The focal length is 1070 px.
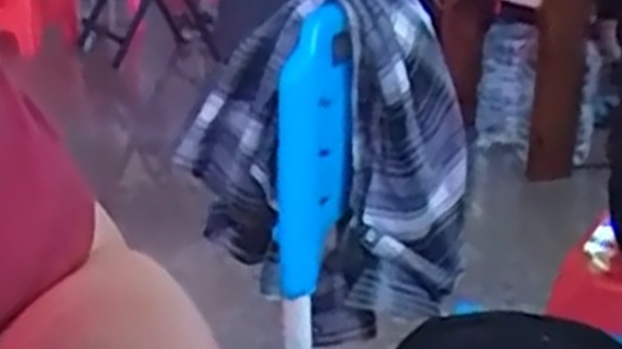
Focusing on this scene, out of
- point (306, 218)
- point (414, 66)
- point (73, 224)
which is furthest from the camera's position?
point (414, 66)

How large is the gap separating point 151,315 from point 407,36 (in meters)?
0.881

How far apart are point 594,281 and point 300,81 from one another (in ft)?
2.218

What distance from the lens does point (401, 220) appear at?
3.807 feet

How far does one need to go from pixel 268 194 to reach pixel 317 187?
0.102 m

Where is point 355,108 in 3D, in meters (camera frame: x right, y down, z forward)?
(0.048, -0.071, 1.153)

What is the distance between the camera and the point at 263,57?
1164 millimetres

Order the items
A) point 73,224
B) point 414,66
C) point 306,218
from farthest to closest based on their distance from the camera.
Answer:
point 414,66 > point 306,218 > point 73,224

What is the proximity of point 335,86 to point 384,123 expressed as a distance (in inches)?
2.96

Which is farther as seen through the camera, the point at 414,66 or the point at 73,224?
the point at 414,66

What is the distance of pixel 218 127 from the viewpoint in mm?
1215

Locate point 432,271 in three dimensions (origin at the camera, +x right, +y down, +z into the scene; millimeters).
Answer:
(137, 109, 1197)

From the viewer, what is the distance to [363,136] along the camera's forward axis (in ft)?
3.847

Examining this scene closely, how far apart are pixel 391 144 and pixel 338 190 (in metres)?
0.076

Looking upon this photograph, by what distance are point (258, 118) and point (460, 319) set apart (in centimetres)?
37.1

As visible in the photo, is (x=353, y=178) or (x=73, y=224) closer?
(x=73, y=224)

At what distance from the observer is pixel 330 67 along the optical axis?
110.3 centimetres

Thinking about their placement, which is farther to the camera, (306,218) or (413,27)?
(413,27)

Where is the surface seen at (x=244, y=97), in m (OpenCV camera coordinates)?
(-0.073, -0.085, 1.186)

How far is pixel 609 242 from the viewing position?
142.5 centimetres

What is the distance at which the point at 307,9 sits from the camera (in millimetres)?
1134

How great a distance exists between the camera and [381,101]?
45.47 inches

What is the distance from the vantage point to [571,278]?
152.6 cm
